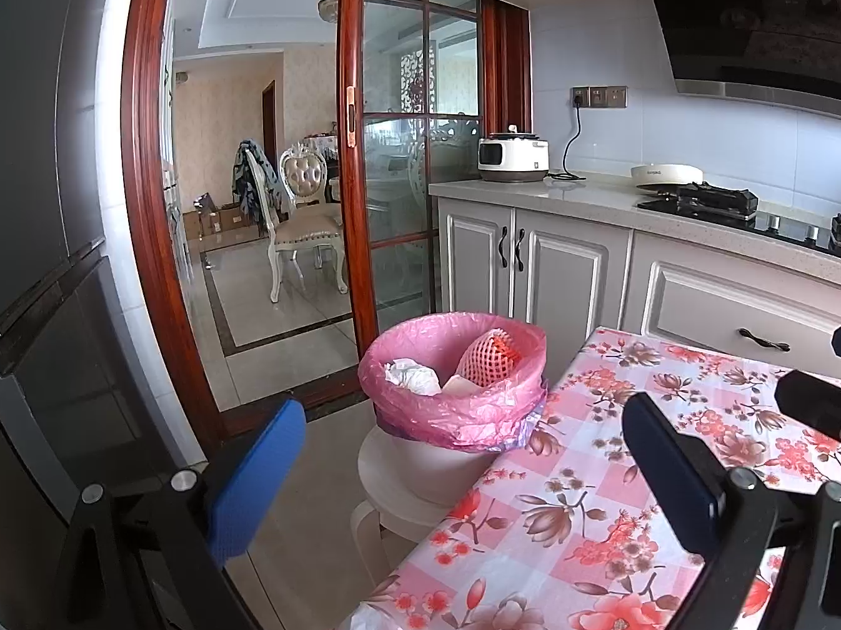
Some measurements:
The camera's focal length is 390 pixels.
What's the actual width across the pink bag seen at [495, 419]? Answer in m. I'd say 0.223 metres.
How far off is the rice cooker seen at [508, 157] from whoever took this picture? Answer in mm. 1329 millimetres.
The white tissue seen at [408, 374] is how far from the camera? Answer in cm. Roughly 47.5 centimetres from the viewpoint.
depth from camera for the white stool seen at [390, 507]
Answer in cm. Maybe 50.2 centimetres.
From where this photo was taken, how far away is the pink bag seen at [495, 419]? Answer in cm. Roughly 42.1 centimetres from the viewpoint.
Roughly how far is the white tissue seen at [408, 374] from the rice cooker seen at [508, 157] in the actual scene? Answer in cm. 106.1 centimetres or so.
